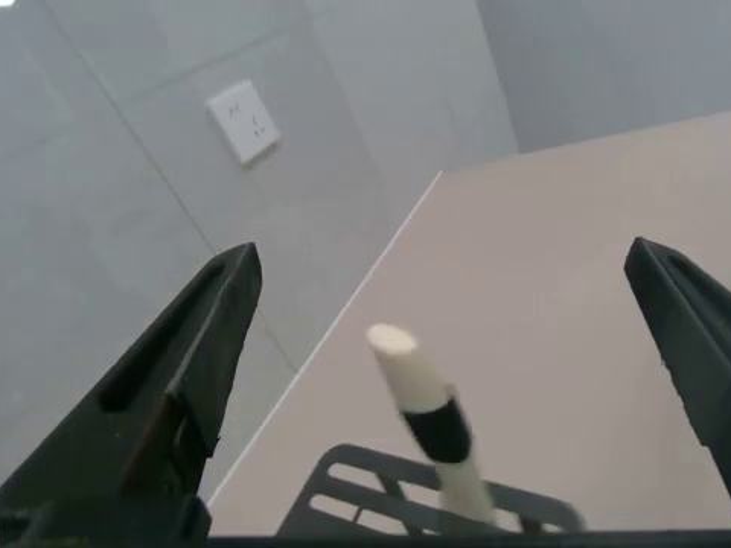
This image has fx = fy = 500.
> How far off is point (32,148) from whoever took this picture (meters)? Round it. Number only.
0.46
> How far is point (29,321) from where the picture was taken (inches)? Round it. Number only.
18
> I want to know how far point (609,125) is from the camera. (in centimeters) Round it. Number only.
201
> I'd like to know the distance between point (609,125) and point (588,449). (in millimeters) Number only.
1951
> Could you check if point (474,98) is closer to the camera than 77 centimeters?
no
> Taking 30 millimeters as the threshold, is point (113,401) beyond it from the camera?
yes
